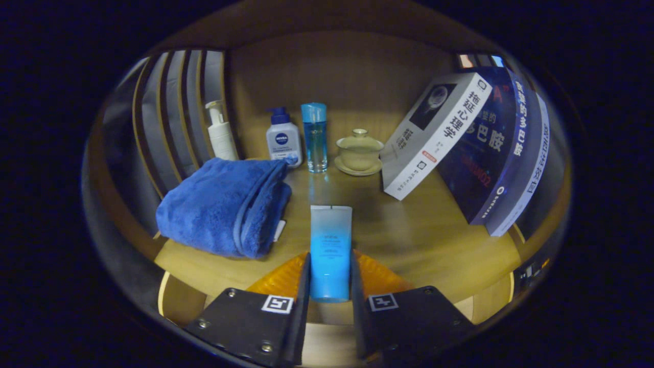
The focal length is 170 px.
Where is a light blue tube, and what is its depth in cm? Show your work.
Pixel: (330, 245)
Edge pixels: (310, 254), (350, 254)
Size in pixels = 350 - 310 = 40 px
True size: about 3.2 cm
Depth = focal length * true size / size in pixels = 170 * 3.2 / 40 = 13.6 cm
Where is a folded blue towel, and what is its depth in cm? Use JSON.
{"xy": [227, 204], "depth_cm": 14.3}
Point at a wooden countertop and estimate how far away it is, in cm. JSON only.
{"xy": [409, 235], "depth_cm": 17.9}
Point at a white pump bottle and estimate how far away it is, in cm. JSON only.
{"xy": [220, 132], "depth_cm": 24.5}
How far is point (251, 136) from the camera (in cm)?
35.8
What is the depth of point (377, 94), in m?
0.282
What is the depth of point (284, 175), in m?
0.235
